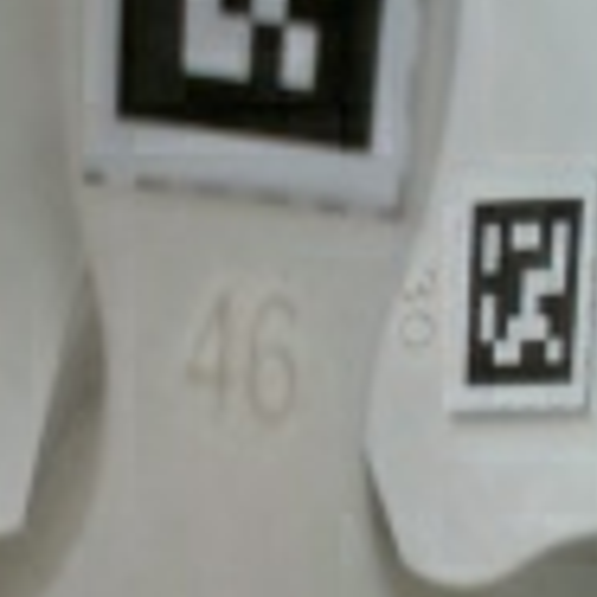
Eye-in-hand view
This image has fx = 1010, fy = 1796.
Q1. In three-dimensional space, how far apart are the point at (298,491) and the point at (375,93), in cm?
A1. 1.9 cm

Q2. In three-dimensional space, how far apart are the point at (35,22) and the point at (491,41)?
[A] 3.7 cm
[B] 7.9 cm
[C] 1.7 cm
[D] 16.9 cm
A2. [B]

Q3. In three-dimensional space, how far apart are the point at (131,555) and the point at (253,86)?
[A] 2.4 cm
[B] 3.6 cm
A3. [A]

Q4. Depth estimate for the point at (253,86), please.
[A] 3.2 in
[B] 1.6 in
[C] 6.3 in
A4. [A]

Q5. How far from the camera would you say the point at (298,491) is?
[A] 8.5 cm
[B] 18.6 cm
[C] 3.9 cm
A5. [A]

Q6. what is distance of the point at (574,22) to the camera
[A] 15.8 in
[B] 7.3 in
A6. [B]

